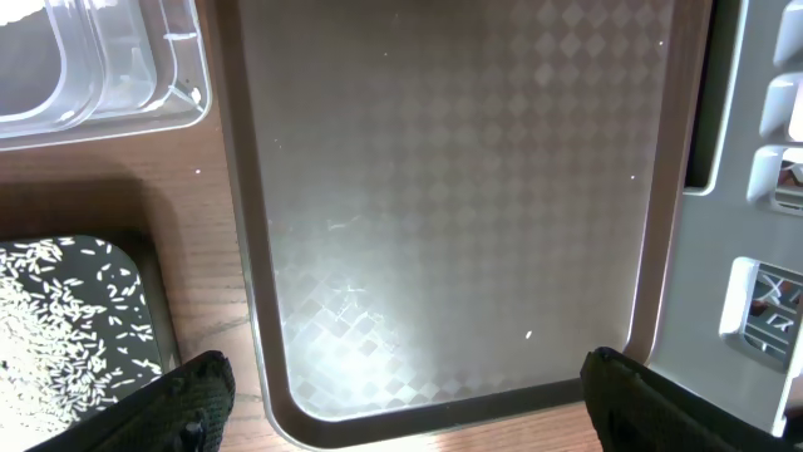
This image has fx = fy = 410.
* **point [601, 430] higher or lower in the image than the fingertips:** lower
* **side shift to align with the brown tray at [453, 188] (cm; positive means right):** +3
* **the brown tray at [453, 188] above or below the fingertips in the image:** above
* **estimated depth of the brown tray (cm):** 27
